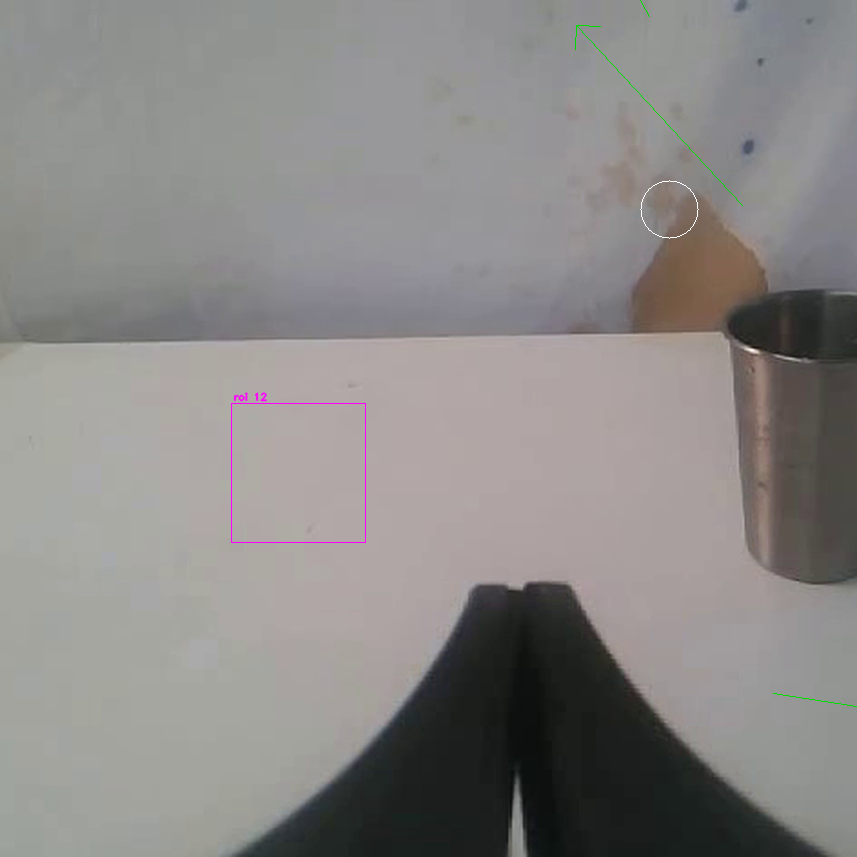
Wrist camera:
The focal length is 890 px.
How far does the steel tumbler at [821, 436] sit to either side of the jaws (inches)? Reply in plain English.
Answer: In the left-right direction, the steel tumbler at [821, 436] is displaced from the claw by 5.3 in right.
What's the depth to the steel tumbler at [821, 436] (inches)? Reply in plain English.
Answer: The image puts the steel tumbler at [821, 436] at a depth of 15.3 in.
